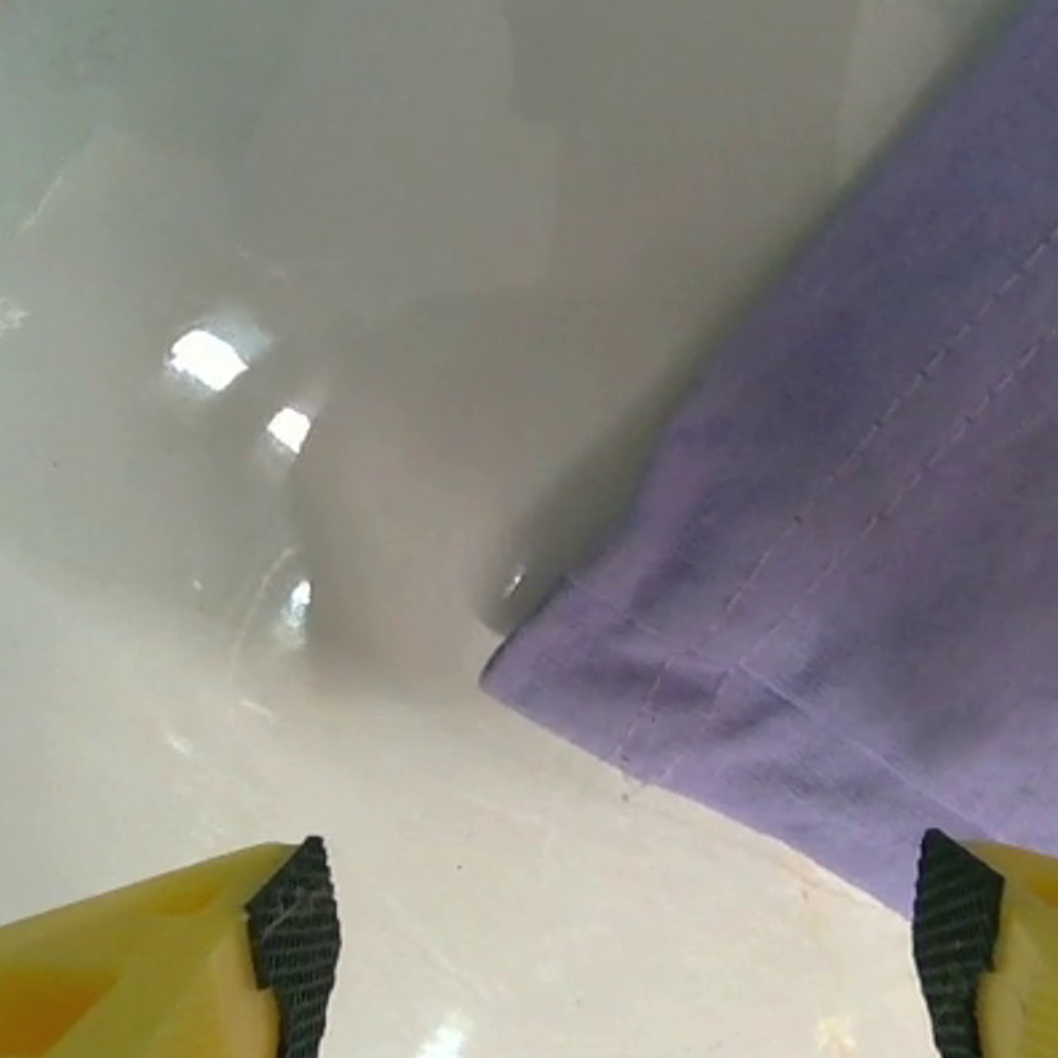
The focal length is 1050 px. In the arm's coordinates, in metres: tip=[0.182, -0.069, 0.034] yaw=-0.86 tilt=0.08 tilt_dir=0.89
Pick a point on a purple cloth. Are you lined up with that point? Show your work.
Purple cloth: at (1043, 535)
Where the gripper would land: (621, 757)
Offset right in the image ≈ 0.040 m
Offset up in the image ≈ 0.026 m
Image right, in the arm's axes = (cos(yaw), sin(yaw)) = (cos(-0.86), sin(-0.86)) = (0.652, -0.758)
Image up, in the arm's axes = (-sin(yaw), cos(yaw)) = (0.758, 0.652)
Move = offset right × image right + offset up × image up = 0.040 × (0.652, -0.758) + 0.026 × (0.758, 0.652) = (0.046, -0.013) m
Target = tip + move = (0.182, -0.069) + (0.046, -0.013) = (0.228, -0.082) m
Length of the move = √(0.046² + (-0.013)²) = 0.048 m
Lined up (within 0.02 m)? 0.048 ≥ 0.02, so no
